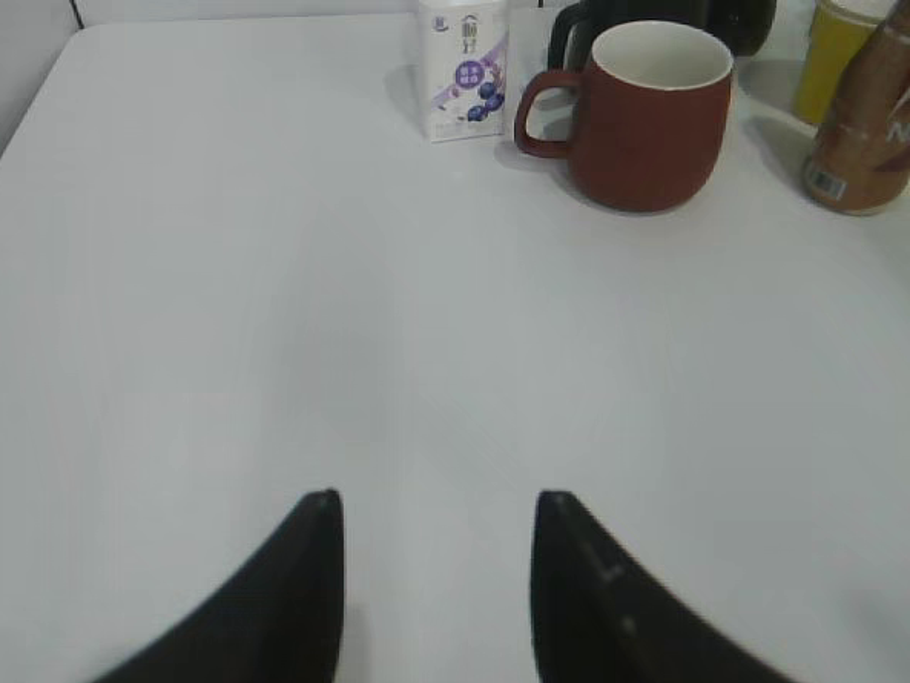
Looking down the gripper's axis, the fingertips are behind the red cup at (649, 115) by 32.6 cm.
Compared with the jaws, the red cup at (649, 115) is off to the right.
To face the red cup at (649, 115) head-on, the arm should shift in its camera frame up.
